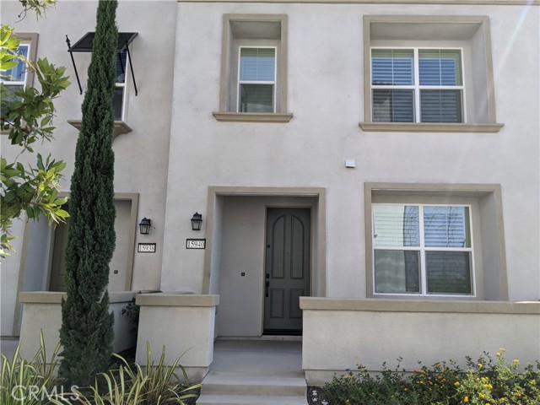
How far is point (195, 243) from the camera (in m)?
7.323
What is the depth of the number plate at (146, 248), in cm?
796.9
